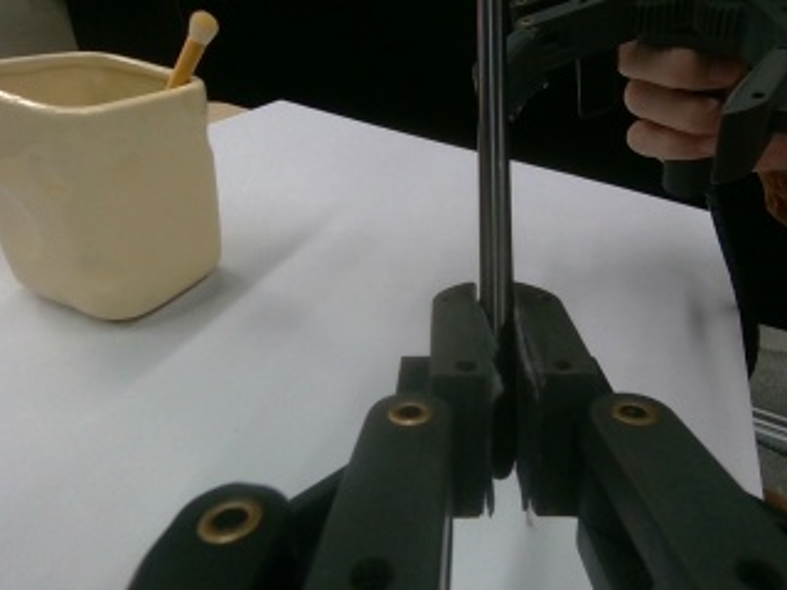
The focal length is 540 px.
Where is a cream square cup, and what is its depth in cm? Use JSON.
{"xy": [87, 148], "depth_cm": 21.6}
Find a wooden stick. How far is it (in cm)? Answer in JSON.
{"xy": [202, 30], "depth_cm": 25.4}
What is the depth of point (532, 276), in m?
0.370
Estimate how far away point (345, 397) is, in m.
0.253
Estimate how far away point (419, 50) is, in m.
0.917
